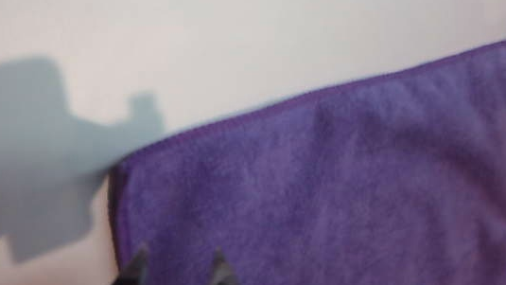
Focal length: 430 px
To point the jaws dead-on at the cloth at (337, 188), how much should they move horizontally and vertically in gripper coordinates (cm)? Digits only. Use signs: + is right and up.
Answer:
(+6.4, -6.1)
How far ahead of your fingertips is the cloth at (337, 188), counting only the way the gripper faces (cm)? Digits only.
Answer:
9.5
